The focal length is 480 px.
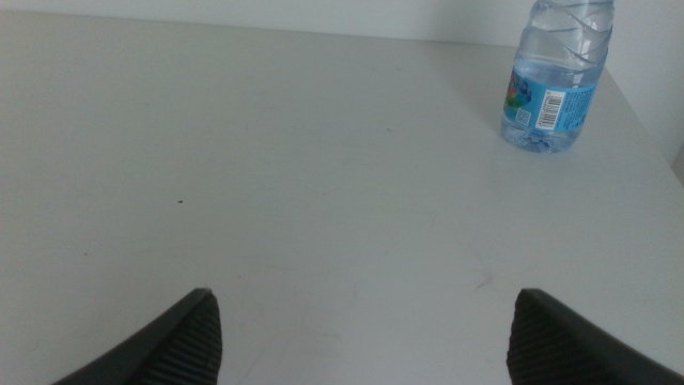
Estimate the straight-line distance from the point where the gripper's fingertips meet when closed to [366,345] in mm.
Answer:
149

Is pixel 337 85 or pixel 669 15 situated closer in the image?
pixel 337 85

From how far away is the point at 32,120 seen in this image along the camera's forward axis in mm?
427

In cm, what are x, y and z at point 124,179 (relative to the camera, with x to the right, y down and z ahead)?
(-16.4, -1.0, 36.6)

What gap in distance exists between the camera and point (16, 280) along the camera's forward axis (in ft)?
0.940

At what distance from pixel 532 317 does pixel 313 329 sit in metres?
0.176

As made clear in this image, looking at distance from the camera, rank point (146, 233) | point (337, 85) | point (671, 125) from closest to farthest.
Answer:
point (146, 233) → point (337, 85) → point (671, 125)

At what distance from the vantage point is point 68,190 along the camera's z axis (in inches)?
13.88

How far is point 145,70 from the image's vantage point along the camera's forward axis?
51.3 cm

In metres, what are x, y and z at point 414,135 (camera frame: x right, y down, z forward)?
(0.064, -0.050, 0.427)

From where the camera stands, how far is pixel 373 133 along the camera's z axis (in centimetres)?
42.8

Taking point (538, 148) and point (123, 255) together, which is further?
point (538, 148)

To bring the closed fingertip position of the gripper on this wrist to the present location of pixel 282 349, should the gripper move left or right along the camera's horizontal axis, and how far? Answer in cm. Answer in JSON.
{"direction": "left", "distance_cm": 3.8}

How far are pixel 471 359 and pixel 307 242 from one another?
0.406 ft

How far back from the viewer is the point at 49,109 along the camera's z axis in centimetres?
44.3

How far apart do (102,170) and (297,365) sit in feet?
0.752

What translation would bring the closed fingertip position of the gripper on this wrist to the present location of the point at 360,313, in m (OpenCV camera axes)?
(0.004, 0.038, 0.156)

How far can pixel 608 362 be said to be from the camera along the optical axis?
0.081m

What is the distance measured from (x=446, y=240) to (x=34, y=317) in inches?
9.77

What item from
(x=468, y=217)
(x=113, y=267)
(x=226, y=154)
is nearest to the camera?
(x=113, y=267)

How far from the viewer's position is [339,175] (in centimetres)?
37.7

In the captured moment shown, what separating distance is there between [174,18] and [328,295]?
1.605 feet

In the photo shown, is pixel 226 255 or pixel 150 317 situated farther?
pixel 226 255

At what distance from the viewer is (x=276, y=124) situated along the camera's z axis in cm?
43.4

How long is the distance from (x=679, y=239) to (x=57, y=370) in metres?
0.388

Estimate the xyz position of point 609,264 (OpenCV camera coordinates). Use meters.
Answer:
(0.171, 0.046, 0.310)

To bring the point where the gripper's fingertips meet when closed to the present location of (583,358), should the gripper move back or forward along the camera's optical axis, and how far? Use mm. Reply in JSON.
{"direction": "back", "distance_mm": 31}
